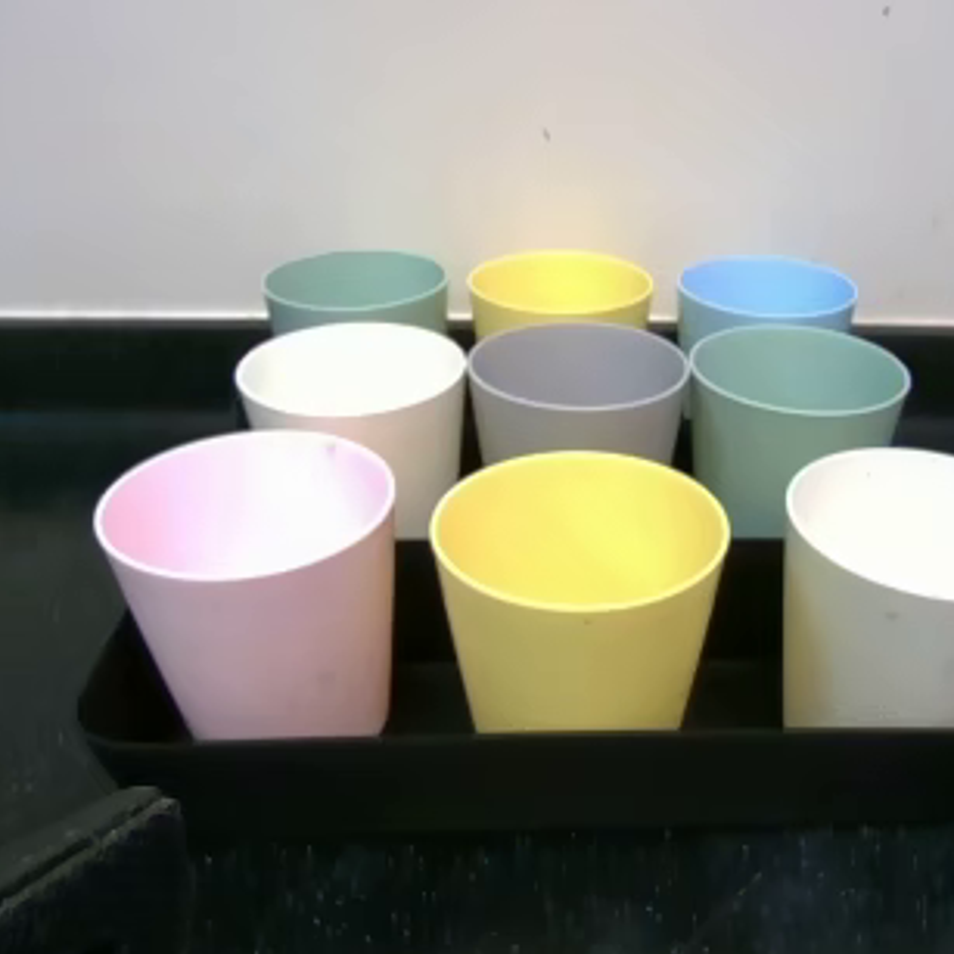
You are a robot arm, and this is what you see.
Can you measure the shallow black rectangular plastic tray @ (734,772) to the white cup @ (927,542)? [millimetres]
88mm

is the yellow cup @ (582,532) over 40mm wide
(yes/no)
Yes

